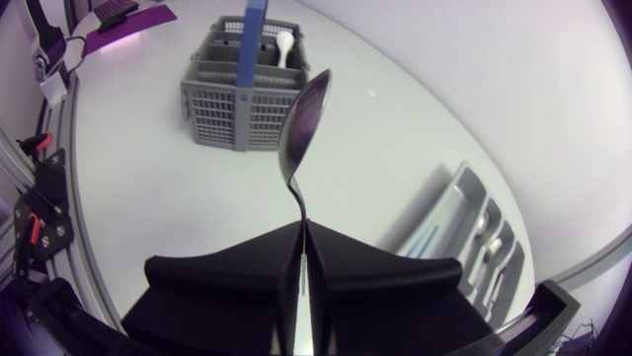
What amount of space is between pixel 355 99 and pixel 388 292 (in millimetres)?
469

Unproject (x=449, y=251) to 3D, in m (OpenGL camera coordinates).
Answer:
(0.232, -0.138, -0.293)

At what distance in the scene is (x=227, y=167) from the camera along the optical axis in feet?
0.98

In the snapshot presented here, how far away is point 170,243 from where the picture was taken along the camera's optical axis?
0.733 ft

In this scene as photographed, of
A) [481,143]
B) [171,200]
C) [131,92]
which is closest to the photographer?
[171,200]

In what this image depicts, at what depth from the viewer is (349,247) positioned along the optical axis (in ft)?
0.21

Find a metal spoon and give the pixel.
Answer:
[300, 118]

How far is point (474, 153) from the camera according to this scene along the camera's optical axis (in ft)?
1.67

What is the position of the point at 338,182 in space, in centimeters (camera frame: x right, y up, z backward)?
(4.7, -2.4, -33.5)

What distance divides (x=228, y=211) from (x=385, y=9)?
75.6 centimetres

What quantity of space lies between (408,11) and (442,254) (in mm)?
684

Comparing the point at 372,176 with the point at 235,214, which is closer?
the point at 235,214

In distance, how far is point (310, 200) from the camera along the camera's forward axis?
307 millimetres

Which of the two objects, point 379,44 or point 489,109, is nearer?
point 489,109

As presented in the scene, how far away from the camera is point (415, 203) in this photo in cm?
35.3

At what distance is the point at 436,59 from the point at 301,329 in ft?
2.44

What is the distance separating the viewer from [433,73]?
1.932 feet

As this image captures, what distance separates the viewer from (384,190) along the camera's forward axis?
35.0 cm
